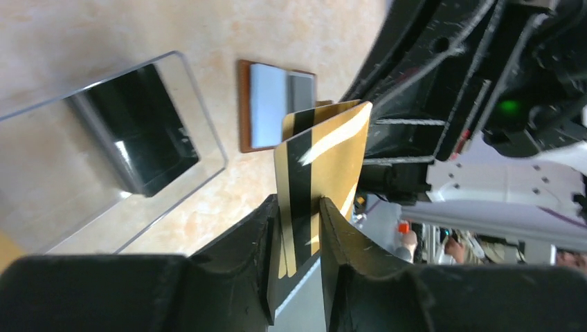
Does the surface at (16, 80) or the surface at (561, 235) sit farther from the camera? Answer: My answer is the surface at (561, 235).
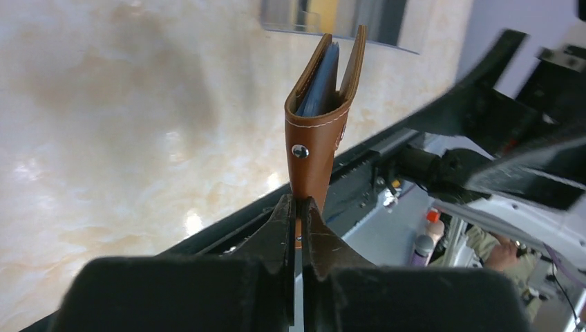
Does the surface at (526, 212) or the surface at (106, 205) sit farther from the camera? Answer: My answer is the surface at (526, 212).
